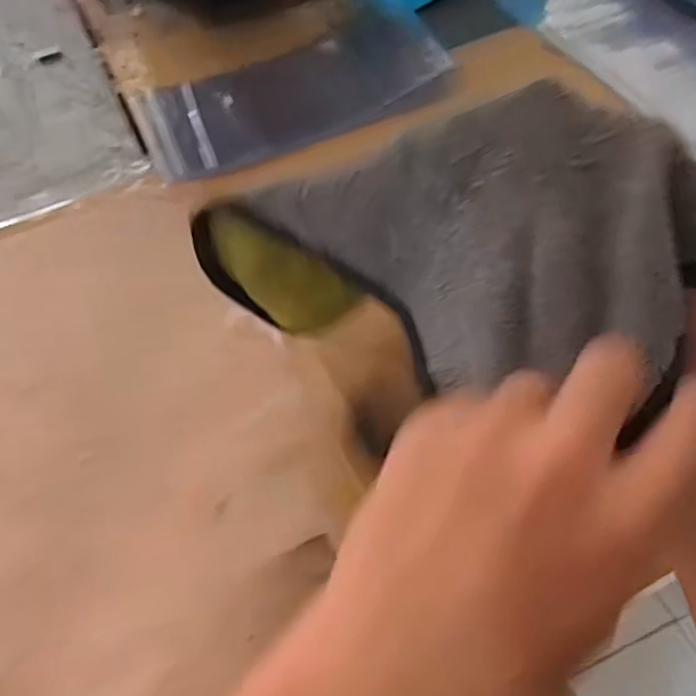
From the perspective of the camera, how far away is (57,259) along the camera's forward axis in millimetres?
548

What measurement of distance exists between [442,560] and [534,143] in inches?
6.68

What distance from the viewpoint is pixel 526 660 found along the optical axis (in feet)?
0.544

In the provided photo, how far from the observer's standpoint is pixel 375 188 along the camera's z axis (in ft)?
0.936

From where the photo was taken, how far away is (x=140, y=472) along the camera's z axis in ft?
1.383

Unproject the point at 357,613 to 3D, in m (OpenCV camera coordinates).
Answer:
(0.002, 0.066, 0.172)

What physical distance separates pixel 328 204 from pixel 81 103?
517 mm

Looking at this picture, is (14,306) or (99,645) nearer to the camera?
(99,645)

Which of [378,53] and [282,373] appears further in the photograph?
[378,53]

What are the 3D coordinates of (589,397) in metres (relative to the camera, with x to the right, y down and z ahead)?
(0.066, 0.014, 0.189)

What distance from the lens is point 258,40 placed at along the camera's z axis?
0.761m

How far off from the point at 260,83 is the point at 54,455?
1.329 ft

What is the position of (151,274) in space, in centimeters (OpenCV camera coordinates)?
(-15.0, -5.6, 52.8)

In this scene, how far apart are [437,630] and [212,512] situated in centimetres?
26.6

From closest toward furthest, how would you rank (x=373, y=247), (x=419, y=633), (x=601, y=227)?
1. (x=419, y=633)
2. (x=601, y=227)
3. (x=373, y=247)

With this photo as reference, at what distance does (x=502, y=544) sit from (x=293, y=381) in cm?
30.4

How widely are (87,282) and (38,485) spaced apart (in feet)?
0.577

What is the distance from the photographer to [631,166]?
0.249 meters

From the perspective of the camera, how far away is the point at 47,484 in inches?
16.25

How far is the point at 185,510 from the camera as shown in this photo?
0.408 m

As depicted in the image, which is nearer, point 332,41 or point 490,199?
point 490,199

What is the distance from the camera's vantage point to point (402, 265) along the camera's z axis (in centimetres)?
29.4

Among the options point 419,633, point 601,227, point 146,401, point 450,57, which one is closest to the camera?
point 419,633
